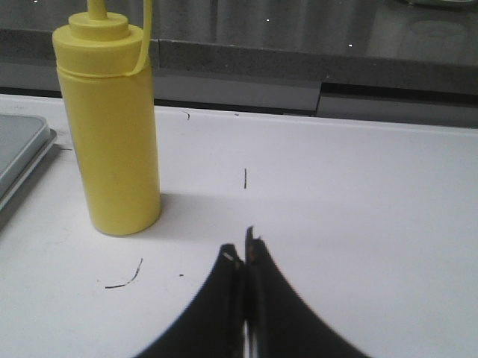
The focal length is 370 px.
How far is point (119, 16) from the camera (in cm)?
25.1
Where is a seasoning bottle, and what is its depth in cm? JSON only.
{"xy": [112, 126], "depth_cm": 25.6}
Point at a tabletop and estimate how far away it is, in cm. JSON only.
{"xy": [123, 277], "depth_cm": 28.2}
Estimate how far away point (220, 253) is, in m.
0.10
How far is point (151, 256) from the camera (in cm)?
30.0
